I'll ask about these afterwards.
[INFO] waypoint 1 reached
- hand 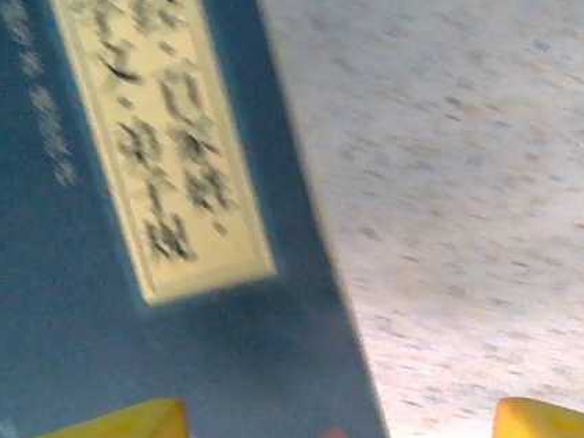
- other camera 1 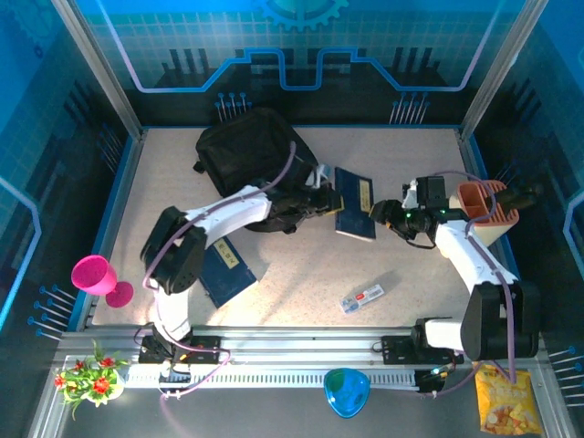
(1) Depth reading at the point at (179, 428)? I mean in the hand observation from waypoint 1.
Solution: ~9.0 centimetres
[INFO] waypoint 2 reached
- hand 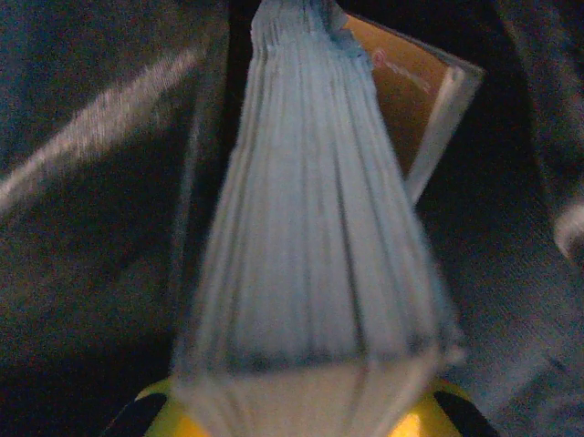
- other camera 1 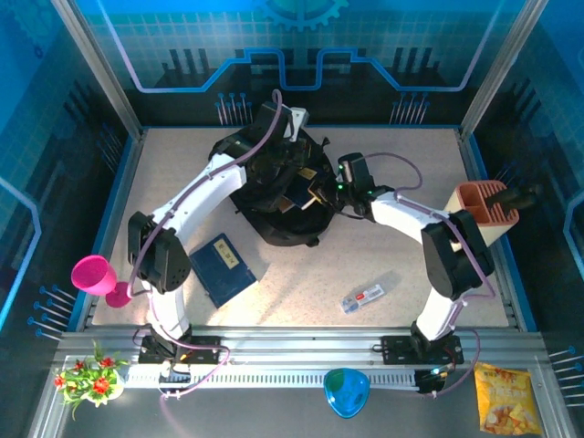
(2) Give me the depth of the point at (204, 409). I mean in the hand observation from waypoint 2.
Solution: ~5.9 centimetres
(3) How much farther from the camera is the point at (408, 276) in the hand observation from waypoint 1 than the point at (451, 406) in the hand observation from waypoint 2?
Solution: 14.3 centimetres
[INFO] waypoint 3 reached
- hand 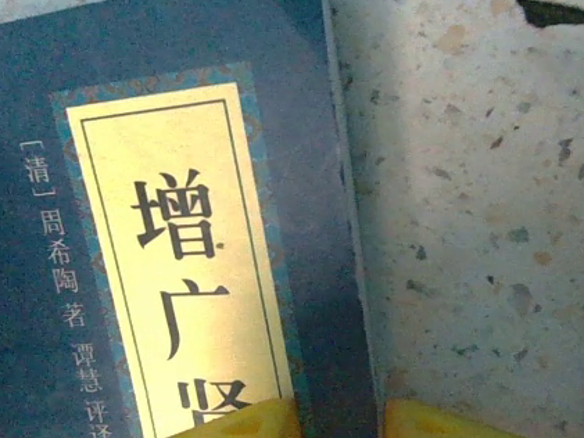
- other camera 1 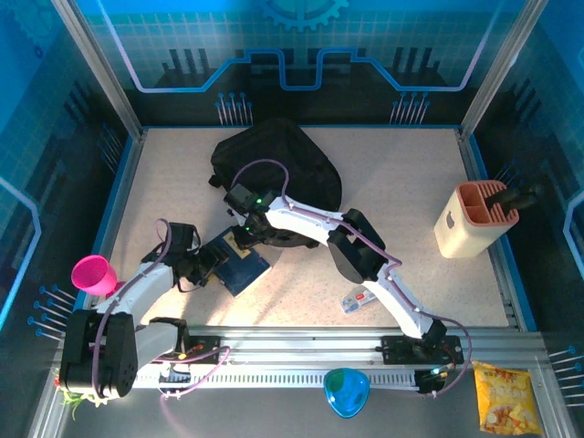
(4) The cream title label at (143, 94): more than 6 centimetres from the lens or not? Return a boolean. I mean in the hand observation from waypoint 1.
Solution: True
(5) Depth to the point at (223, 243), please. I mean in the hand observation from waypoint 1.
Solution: ~11.5 centimetres
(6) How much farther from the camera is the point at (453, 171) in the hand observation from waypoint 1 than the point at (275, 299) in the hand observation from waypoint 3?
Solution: 10.3 centimetres
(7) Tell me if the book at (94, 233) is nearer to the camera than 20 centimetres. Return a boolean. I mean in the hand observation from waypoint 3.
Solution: True
